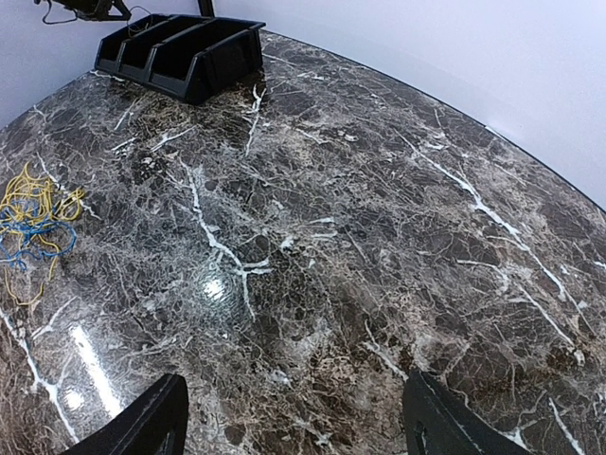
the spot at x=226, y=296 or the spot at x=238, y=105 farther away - The spot at x=238, y=105.
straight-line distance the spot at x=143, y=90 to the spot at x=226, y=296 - 0.439 m.
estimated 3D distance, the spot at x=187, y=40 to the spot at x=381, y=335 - 0.521 m.
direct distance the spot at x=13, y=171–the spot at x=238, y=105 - 0.415 m.
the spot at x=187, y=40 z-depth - 0.463 m.
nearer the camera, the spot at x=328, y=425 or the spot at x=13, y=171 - The spot at x=328, y=425.
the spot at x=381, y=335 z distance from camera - 0.240 m.
